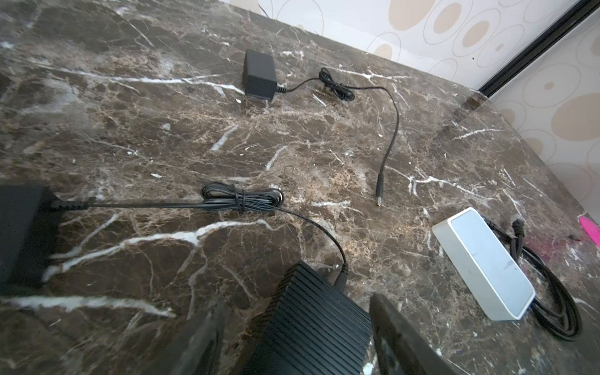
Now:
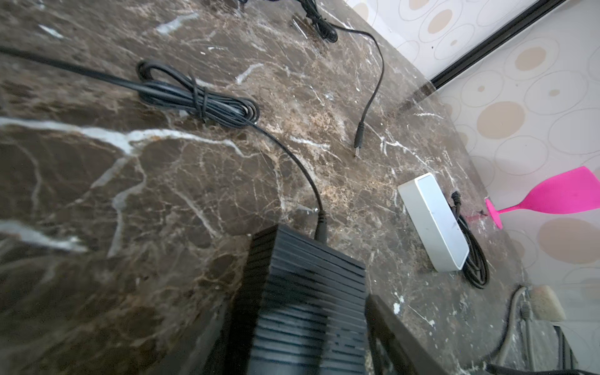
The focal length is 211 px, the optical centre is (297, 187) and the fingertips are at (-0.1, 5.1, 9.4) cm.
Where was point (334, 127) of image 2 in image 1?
[354, 182]
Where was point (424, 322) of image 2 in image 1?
out of view
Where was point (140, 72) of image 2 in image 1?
[203, 192]
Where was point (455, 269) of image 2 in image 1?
[512, 318]
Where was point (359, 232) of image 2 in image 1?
[383, 282]
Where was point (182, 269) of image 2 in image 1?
[230, 327]
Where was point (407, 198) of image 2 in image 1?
[443, 239]
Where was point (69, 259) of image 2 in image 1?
[167, 322]
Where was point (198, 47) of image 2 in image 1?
[238, 151]
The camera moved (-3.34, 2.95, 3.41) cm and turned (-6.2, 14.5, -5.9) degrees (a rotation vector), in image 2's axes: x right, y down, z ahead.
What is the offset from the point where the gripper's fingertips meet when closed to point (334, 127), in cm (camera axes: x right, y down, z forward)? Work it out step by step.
Match in image 1: (354, 182)
Lens distortion: small, but non-square pixels can throw off triangulation
Depth ≈ 22.0 cm
Right of the camera ≈ 3.9 cm
Down from the camera ≈ -5.8 cm
Offset = (right, down, depth) - fingertips = (3.9, -5.8, 22.0) - (-0.1, 5.1, 9.4) = (4.0, -10.9, 12.6) cm
Between the fingers? no
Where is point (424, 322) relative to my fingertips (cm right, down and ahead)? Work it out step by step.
Match in image 1: out of view, so can't triangulate
Depth ≈ 19.1 cm
Right of the camera ≈ 11.6 cm
Down from the camera ≈ 11.6 cm
Offset = (right, down, depth) - fingertips = (11.6, 11.6, 19.1) - (-0.1, 5.1, 9.4) = (11.7, 6.5, 9.7) cm
Between the fingers? no
